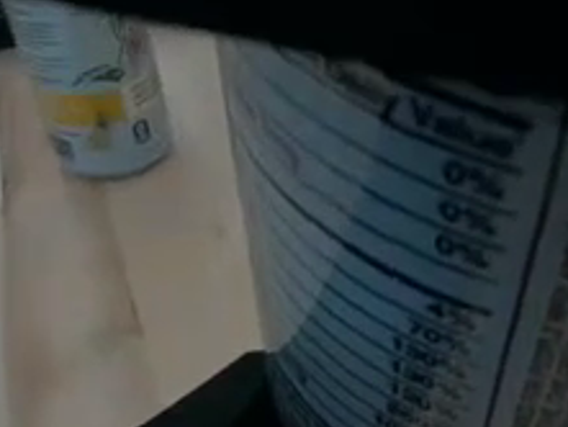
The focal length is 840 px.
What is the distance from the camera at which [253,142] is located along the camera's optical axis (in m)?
0.063

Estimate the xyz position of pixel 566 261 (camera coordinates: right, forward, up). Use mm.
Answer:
(18, 51, -3)

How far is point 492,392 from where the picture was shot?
0.062m

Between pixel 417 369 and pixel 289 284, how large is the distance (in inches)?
0.51

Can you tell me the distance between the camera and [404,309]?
0.196 ft

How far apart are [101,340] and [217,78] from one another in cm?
20.9

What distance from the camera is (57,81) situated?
39.2 centimetres

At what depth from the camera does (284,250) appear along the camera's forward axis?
67 millimetres

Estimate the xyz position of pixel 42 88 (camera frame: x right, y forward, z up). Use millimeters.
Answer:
(-105, 401, 55)

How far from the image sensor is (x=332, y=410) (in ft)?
0.246

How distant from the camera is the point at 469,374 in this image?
0.061 meters

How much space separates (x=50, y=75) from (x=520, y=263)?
364mm

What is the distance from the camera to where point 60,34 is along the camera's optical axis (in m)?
0.377

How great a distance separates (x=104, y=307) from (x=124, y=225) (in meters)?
0.054

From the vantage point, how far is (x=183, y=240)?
0.387 meters

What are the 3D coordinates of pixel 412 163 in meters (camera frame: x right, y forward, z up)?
(0.008, 0.051, 0.003)

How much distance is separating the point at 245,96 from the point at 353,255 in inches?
0.54
